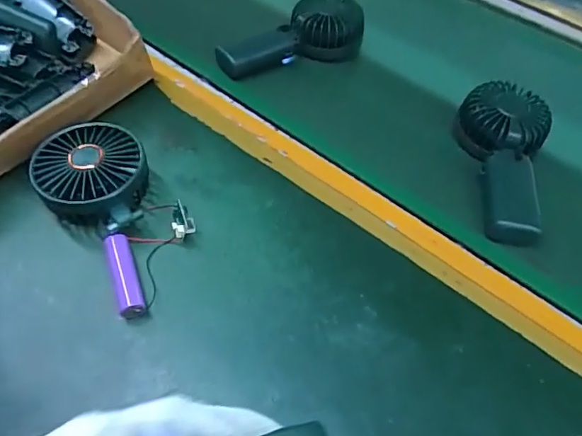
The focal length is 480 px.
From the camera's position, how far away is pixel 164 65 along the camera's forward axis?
0.53 meters

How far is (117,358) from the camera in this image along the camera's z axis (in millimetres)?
332

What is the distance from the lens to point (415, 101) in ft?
1.71

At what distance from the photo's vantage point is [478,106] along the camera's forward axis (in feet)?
1.57

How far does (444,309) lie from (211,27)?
654 mm

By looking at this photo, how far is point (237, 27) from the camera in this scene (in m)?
0.80

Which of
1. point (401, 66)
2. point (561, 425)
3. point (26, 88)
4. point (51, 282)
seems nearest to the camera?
point (561, 425)

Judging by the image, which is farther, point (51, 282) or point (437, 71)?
point (437, 71)

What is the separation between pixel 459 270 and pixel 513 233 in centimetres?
6.5

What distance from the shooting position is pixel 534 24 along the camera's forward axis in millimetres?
649

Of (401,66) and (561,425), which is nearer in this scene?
(561,425)

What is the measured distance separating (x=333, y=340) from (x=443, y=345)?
81mm

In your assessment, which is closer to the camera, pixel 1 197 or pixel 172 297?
pixel 172 297

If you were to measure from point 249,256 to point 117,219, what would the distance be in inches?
4.21

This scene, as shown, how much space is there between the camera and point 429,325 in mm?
360

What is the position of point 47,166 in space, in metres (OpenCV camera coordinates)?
(-0.192, -0.040, 0.375)

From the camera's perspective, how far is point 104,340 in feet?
1.11

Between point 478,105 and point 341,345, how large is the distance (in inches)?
11.30

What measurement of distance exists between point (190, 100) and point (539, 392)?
406mm

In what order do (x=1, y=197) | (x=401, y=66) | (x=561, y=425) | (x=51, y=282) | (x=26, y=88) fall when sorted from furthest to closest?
(x=401, y=66)
(x=26, y=88)
(x=1, y=197)
(x=51, y=282)
(x=561, y=425)

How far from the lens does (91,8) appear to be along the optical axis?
1.608ft

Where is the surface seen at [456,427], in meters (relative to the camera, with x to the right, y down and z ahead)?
(0.111, 0.140, 0.320)

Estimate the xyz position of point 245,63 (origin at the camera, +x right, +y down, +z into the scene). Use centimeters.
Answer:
(-5.0, -17.1, 52.8)
